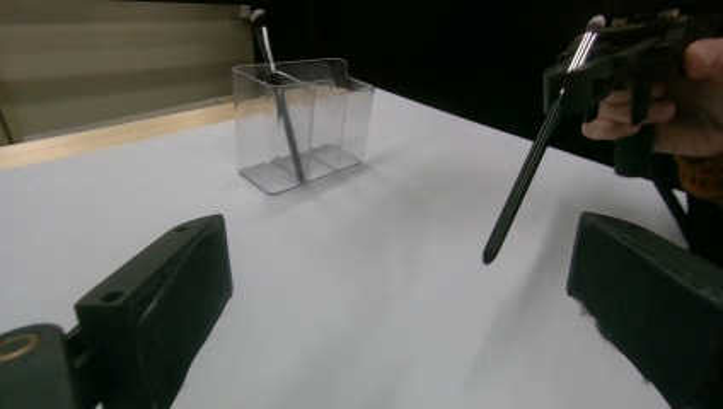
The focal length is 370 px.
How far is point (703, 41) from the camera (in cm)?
21.5
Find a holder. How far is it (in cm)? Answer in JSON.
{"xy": [319, 120], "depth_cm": 33.2}
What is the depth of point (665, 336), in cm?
6.5
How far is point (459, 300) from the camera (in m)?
0.259
